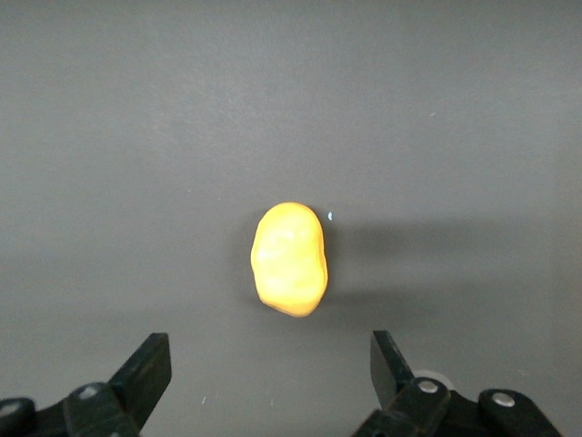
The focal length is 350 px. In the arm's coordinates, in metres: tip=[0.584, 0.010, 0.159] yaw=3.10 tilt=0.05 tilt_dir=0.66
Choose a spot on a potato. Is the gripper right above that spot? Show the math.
Potato: pixel (288, 259)
Where the gripper would land: (285, 285)
Error right in the image ≈ 0.003 m
Error up in the image ≈ 0.021 m
Image right, in the arm's axes = (cos(yaw), sin(yaw)) = (cos(3.10), sin(3.10)) = (-0.999, 0.042)
Image up, in the arm's axes = (-sin(yaw), cos(yaw)) = (-0.042, -0.999)
Move = error right · image right + error up · image up = 0.003 · (-0.999, 0.042) + 0.021 · (-0.042, -0.999) = (-0.004, -0.021) m
New position = tip + move = (0.584, 0.010) + (-0.004, -0.021) = (0.580, -0.011) m
Length of the move = √((-0.004)² + (-0.021)²) = 0.021 m
Lined up (within 0.02 m)? 0.021 ≥ 0.02, so no
